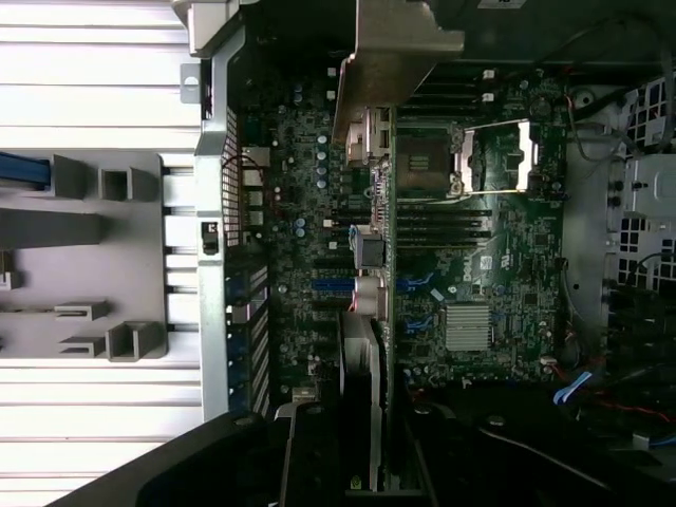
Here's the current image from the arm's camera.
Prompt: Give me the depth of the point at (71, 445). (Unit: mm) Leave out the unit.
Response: 436

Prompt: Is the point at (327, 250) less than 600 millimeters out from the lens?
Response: Yep.

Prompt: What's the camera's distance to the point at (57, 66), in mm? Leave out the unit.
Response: 404

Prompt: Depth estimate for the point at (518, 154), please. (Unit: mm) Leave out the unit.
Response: 394

